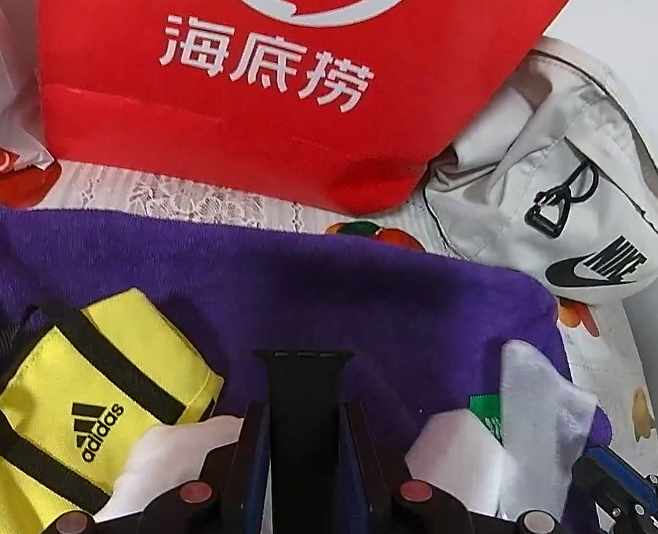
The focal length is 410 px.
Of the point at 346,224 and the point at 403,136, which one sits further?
the point at 346,224

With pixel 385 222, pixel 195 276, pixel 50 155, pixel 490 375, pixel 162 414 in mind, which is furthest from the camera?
pixel 385 222

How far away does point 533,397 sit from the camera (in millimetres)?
209

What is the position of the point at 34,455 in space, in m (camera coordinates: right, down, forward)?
(-0.097, 0.060, 0.098)

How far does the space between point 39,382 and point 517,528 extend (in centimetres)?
14.4

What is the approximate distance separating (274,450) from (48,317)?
0.090 metres

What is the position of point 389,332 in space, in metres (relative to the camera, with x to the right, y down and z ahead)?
(0.034, 0.036, 0.225)

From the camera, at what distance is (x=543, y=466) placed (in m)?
0.189

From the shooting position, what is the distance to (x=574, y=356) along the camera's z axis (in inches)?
12.79

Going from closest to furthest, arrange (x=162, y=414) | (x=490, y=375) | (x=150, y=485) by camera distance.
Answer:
(x=150, y=485) → (x=162, y=414) → (x=490, y=375)

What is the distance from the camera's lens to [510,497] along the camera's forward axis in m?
0.170

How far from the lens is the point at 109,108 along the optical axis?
0.573 ft

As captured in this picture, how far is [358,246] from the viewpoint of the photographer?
0.205m

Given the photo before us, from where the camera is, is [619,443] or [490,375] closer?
[490,375]

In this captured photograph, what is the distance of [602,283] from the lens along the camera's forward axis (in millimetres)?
320

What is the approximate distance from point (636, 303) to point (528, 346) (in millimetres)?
494

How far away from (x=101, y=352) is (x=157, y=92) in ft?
0.408

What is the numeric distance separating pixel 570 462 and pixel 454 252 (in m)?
0.176

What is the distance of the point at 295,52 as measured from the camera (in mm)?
163

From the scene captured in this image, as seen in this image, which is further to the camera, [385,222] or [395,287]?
[385,222]

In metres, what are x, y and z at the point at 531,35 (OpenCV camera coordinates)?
(0.099, -0.114, 0.156)

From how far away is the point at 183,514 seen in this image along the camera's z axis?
0.062 meters

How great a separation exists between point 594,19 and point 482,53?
0.225 m
